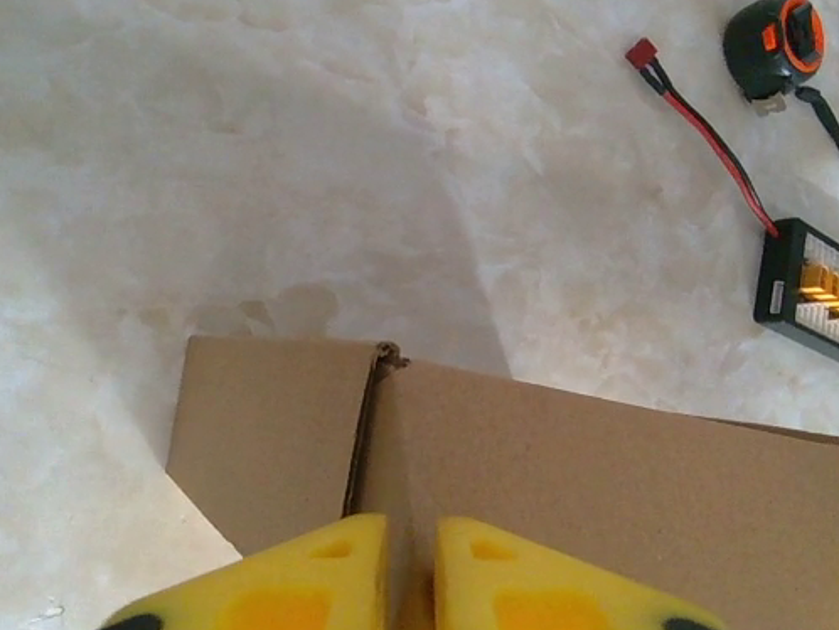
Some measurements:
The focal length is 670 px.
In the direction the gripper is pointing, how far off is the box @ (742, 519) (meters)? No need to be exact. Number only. 0.04
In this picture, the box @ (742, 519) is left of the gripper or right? right
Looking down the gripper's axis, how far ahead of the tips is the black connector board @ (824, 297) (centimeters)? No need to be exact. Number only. 30
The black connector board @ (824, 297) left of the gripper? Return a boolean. false
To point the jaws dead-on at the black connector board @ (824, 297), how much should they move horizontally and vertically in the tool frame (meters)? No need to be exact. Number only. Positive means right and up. [0.26, -0.10]
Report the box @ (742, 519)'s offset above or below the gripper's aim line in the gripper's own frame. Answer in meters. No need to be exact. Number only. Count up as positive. -0.04
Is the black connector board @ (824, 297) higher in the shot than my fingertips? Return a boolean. true
